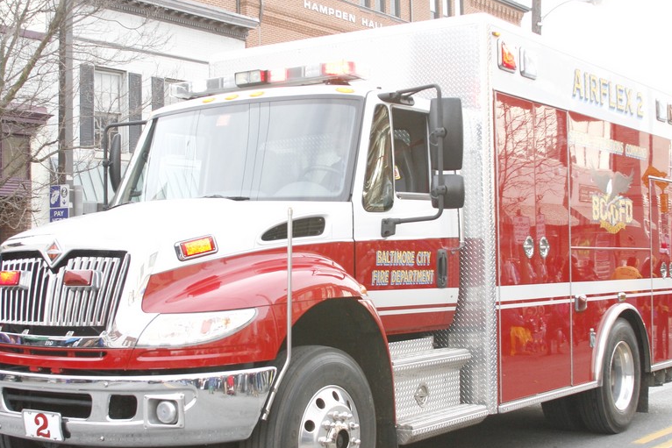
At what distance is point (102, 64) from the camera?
65.0 feet

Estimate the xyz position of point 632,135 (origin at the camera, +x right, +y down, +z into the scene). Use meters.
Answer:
(2.80, -0.84, 9.18)

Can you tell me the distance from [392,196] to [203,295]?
1755 millimetres

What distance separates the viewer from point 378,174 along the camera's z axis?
20.2 ft

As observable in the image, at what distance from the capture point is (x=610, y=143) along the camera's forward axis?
8.75 m

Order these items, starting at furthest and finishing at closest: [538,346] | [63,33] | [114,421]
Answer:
[63,33], [538,346], [114,421]

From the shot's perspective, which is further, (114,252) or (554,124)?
(554,124)

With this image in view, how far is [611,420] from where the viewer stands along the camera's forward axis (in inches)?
336

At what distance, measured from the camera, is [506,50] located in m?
7.25

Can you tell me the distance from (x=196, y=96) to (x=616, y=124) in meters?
4.08

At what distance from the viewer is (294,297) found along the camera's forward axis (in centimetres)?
524

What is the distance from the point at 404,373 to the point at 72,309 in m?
2.18

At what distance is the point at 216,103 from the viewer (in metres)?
6.54

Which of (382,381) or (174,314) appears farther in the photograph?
(382,381)

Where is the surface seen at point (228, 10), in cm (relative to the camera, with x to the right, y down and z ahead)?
(-308, -613, 2783)

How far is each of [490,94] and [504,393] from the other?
216 cm

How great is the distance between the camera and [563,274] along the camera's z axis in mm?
7846

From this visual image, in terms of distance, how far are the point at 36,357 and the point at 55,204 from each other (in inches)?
401

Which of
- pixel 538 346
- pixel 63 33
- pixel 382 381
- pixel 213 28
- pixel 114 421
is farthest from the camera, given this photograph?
pixel 213 28

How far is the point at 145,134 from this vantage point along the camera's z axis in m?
6.89

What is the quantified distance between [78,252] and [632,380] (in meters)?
5.86

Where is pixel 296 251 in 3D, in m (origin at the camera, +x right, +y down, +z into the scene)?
(-0.23, 0.16, 5.61)

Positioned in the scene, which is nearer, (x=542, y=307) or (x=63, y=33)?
(x=542, y=307)
